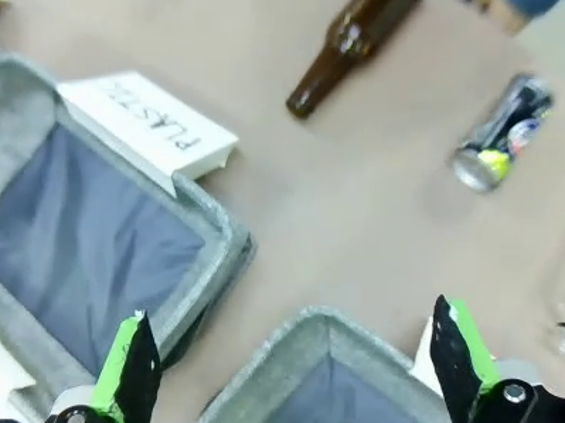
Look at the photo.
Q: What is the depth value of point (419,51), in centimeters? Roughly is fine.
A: Its depth is about 49 centimeters.
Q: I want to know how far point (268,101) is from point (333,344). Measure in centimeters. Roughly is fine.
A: Close to 23 centimeters.
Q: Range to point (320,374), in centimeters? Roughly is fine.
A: Depth: 43 centimeters.
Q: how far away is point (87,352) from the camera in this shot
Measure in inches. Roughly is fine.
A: Somewhere near 17 inches.
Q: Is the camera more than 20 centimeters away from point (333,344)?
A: yes
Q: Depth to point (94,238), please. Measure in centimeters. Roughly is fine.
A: 46 centimeters.
